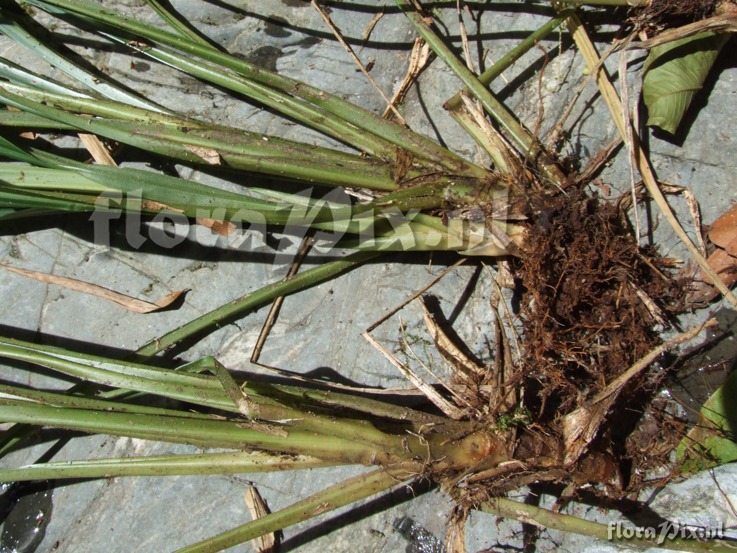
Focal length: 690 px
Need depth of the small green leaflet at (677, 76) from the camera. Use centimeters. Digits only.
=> 35.4
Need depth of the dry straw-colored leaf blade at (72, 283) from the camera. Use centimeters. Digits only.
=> 41.5
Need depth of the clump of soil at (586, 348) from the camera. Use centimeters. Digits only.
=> 35.6
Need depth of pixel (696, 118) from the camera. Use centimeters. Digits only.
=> 37.1
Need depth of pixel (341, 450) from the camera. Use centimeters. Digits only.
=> 32.8
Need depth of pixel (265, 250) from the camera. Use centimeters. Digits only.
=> 41.3
